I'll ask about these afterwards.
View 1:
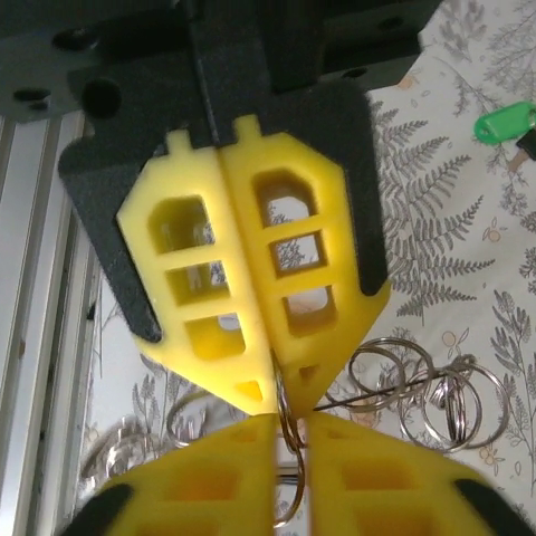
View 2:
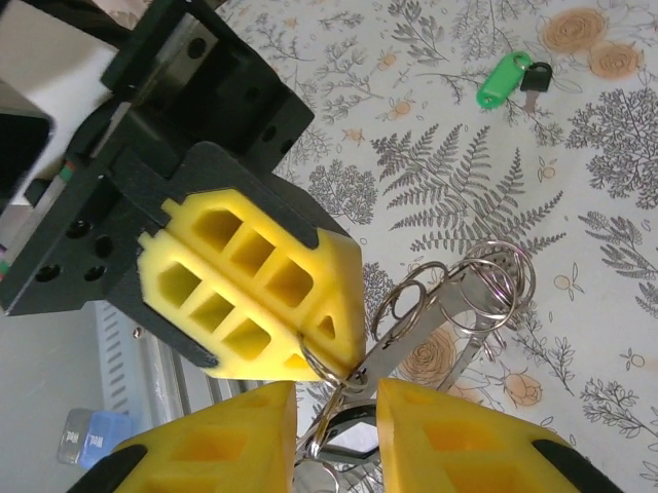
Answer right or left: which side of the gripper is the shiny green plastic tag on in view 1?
right

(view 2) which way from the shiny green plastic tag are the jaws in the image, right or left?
left

